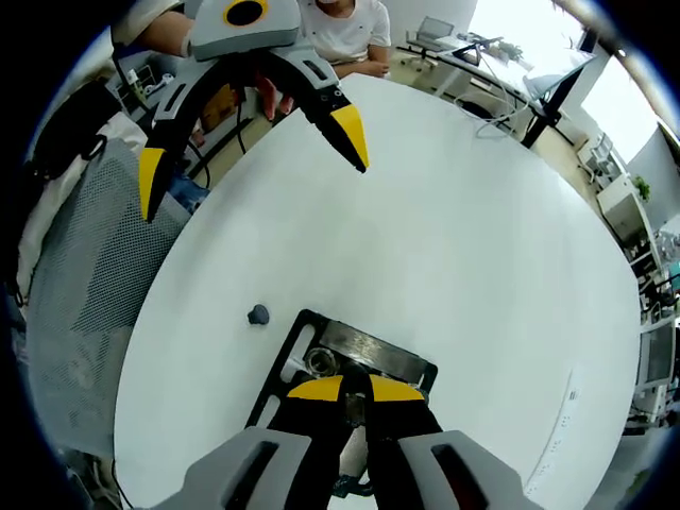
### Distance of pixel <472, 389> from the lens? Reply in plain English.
0.180 m or so.

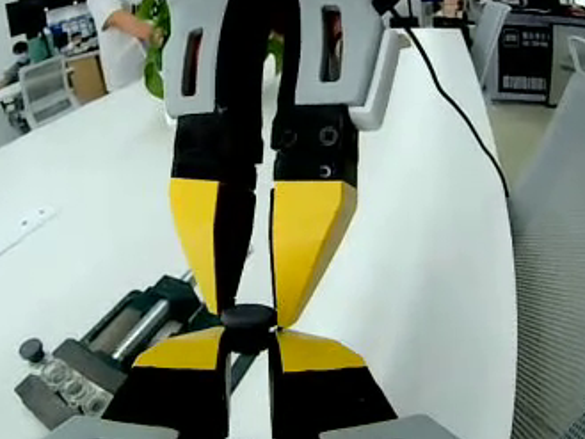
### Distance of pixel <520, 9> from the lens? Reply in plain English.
2.057 m or so.

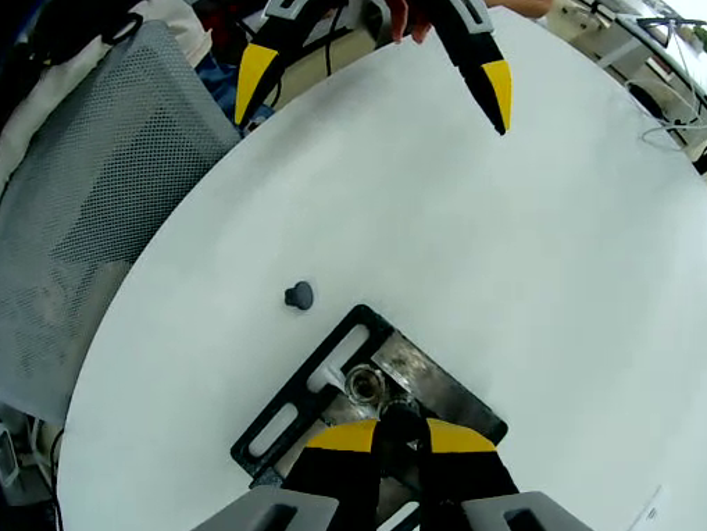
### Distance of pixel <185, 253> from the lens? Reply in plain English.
0.220 m or so.

